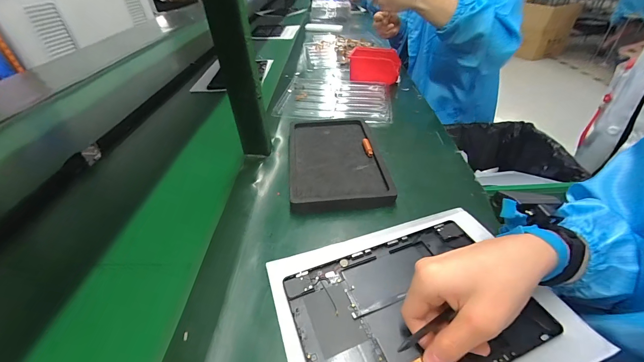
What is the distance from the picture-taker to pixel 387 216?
397 millimetres

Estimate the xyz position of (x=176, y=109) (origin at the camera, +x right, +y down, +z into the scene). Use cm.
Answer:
(-42.2, -20.8, 82.1)

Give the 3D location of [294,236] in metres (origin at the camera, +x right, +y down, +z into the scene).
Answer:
(-0.037, 0.074, 0.380)

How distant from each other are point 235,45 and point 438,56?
2.119ft

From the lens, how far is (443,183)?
0.45m

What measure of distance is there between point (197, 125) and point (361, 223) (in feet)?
2.22

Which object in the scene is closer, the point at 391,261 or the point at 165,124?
the point at 391,261

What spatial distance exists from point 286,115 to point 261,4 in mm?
1891

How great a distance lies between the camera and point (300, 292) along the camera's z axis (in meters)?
0.31

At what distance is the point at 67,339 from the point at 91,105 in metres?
0.97

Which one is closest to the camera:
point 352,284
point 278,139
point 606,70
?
point 352,284

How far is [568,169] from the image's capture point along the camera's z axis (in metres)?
0.68

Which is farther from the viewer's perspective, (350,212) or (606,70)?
(606,70)

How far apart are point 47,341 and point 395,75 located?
2.741 feet

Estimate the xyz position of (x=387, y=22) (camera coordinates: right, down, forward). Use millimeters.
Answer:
(206, -495, 882)

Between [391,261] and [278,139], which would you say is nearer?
[391,261]

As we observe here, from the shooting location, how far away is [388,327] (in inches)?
11.01

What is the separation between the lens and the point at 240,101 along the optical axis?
45.5 centimetres

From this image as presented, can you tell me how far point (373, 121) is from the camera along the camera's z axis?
0.62 meters

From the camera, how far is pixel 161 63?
117.2 cm

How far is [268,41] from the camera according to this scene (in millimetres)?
1244

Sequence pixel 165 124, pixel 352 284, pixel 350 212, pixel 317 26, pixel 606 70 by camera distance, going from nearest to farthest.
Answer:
1. pixel 352 284
2. pixel 350 212
3. pixel 165 124
4. pixel 317 26
5. pixel 606 70

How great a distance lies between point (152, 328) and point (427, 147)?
21.40 inches
